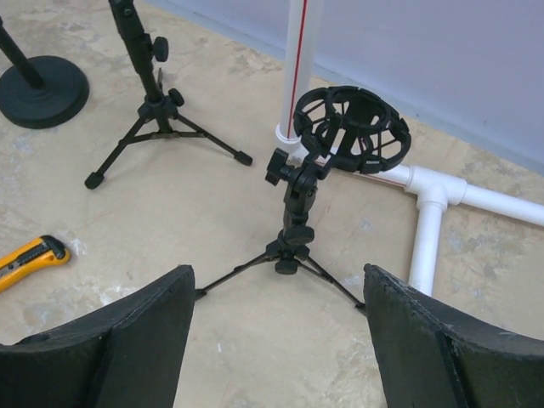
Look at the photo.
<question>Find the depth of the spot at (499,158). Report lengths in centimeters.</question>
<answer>I'd estimate 48.7 centimeters.</answer>
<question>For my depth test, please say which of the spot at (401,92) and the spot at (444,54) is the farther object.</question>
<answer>The spot at (401,92) sits farther back.</answer>
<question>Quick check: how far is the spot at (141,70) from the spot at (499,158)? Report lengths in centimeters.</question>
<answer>Looks like 45.6 centimeters.</answer>
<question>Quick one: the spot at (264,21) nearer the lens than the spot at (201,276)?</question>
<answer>No.</answer>
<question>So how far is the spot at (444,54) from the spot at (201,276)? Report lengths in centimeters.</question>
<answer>39.2 centimeters or so.</answer>
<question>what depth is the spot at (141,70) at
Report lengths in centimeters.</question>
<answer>36.2 centimeters, roughly.</answer>
